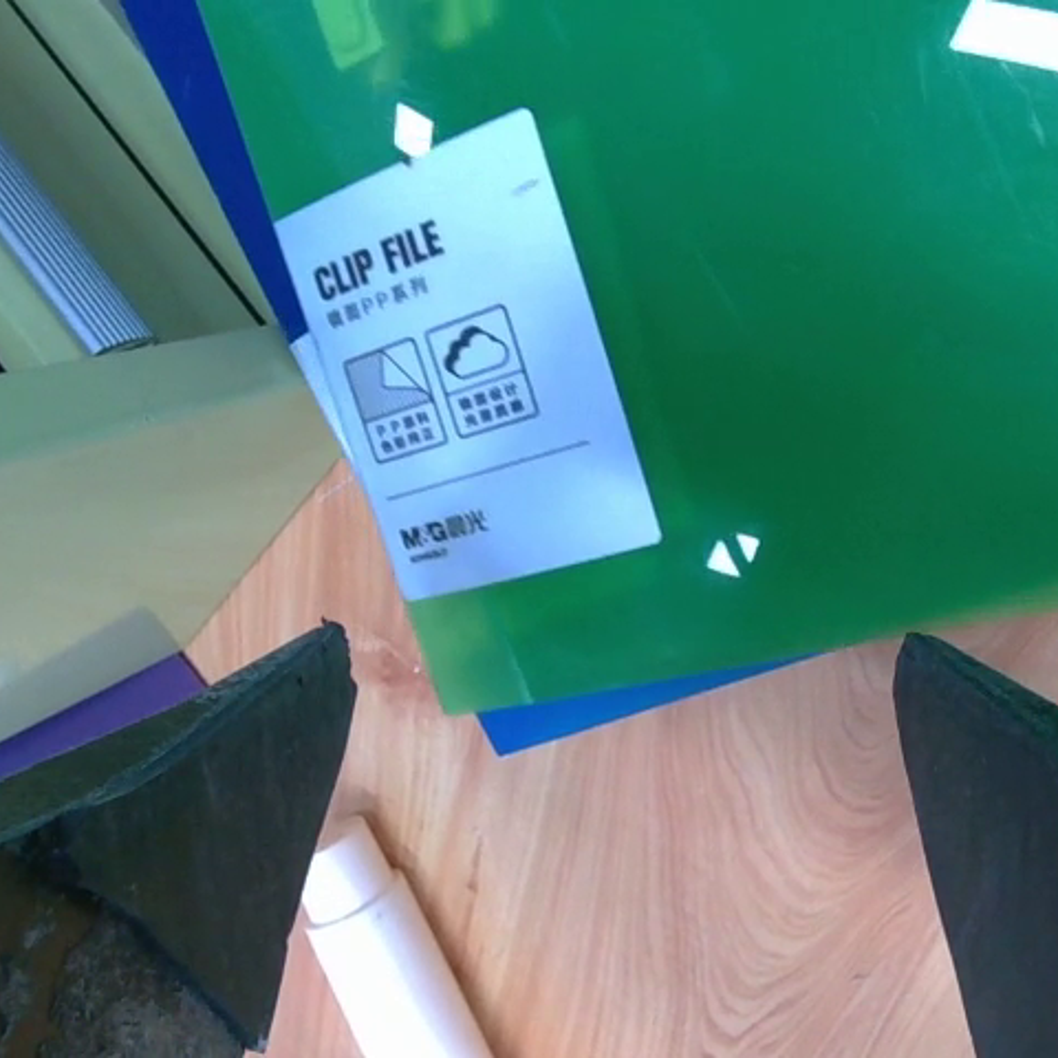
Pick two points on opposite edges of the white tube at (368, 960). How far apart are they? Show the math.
Physical size ≈ 3.1 cm
Opposite edges: (329, 980), (431, 929)
Size in the image = √((431 - 329)² + (980 - 929)²) = 114 px
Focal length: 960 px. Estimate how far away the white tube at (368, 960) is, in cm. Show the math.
Distance from the camera = focal length · physical size / size in the image = 960 · 3.1 / 114 = 26.1 cm
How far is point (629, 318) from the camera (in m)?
0.148
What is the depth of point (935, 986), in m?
0.219
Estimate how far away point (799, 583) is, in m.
0.155
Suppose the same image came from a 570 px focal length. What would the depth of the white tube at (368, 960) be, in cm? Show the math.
Distance from the camera = focal length · physical size / size in the image = 570 · 3.1 / 114 = 15.5 cm
